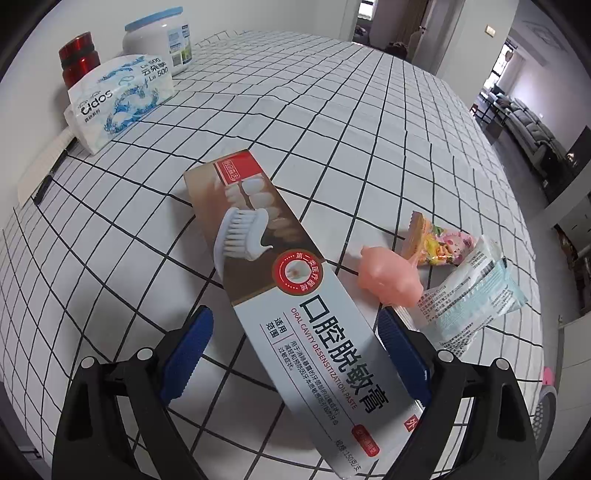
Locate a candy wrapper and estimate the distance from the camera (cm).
(440, 246), 16.0 centimeters
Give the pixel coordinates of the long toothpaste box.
(296, 295)
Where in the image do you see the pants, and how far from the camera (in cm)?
no pants in this image
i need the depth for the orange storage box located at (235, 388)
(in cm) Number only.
not in this picture
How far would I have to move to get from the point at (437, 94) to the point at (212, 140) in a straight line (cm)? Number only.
58.5
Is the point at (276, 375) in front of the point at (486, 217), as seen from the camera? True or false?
true
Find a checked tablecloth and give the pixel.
(332, 129)
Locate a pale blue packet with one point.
(471, 299)
